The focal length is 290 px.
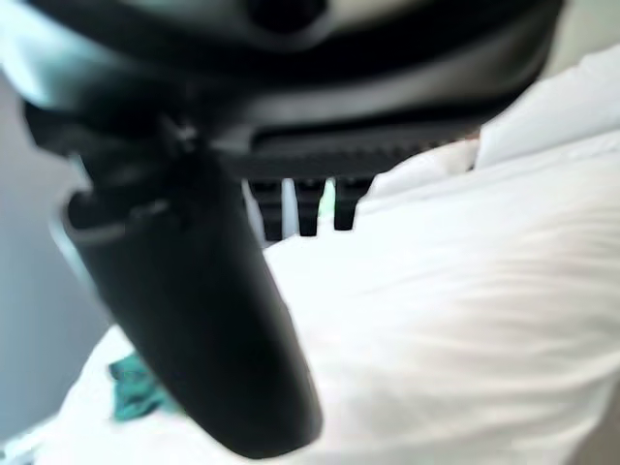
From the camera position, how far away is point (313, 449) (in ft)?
0.769

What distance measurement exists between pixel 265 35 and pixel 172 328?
5.9 centimetres

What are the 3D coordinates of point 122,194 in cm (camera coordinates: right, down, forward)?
(-3.5, -0.9, 5.4)

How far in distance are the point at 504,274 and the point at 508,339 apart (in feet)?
0.365

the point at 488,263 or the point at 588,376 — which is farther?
the point at 488,263

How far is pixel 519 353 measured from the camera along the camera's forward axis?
25.9 centimetres

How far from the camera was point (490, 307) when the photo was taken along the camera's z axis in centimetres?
30.9

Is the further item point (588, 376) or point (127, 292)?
point (588, 376)

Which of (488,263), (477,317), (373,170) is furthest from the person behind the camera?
(488,263)

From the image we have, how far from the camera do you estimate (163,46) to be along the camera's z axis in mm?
47

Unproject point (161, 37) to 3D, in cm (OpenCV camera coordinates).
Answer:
(-2.4, -3.3, 4.7)

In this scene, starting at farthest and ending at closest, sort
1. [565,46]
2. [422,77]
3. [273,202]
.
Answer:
[565,46] → [273,202] → [422,77]

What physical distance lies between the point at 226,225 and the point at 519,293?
0.359 metres

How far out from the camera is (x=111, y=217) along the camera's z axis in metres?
0.053

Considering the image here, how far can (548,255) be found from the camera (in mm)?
361

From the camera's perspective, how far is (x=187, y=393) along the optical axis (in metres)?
0.070

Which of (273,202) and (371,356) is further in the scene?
(371,356)

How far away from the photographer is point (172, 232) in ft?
0.181

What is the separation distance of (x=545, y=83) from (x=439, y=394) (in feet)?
4.787

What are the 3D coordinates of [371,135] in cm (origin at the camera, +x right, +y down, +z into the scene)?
(1.4, -2.4, 6.5)

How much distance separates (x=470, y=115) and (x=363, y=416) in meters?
0.252

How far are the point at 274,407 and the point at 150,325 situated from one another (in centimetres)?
3.7

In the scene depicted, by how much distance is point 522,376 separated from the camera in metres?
0.243
